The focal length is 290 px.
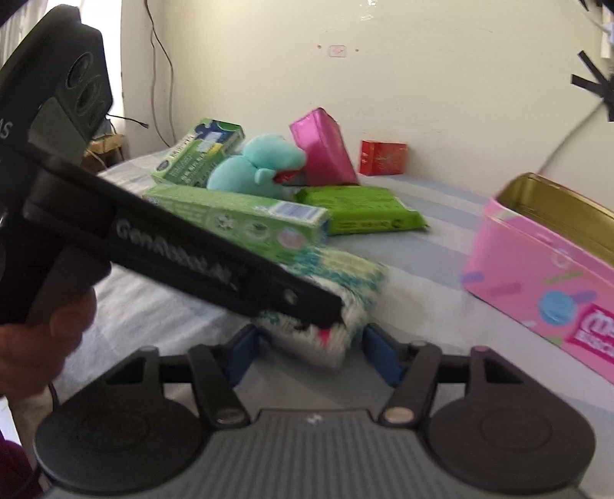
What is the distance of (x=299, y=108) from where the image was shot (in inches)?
19.89

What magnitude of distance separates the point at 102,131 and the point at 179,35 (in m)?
0.343

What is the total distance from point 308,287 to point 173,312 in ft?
0.382

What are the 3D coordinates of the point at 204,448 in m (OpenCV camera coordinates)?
(-0.022, 0.036, 0.045)

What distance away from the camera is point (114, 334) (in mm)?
154

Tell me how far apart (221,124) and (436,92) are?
0.334 meters

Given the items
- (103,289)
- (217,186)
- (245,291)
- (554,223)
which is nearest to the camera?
(245,291)

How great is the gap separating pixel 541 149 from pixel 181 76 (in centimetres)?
85.0

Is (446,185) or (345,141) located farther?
(345,141)

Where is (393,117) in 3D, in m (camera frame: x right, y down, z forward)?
(0.134, -0.250, 0.427)

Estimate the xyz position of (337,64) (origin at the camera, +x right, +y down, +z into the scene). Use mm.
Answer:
(41, -357, 419)

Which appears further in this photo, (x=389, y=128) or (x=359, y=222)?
(x=389, y=128)

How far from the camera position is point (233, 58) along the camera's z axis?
1.658ft

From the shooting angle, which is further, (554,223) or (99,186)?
(554,223)

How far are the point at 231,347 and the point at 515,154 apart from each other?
1.551ft

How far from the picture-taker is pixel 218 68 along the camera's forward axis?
540mm

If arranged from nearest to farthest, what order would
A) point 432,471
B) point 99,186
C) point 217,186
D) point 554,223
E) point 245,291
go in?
point 432,471, point 99,186, point 245,291, point 217,186, point 554,223

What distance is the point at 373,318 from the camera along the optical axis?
17.3cm

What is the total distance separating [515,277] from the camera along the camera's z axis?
0.507 feet

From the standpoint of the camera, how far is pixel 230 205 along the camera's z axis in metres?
0.221

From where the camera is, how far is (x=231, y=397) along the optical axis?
6.4 centimetres

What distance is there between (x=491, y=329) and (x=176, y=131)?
0.889 metres

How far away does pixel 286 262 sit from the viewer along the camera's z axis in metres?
0.218
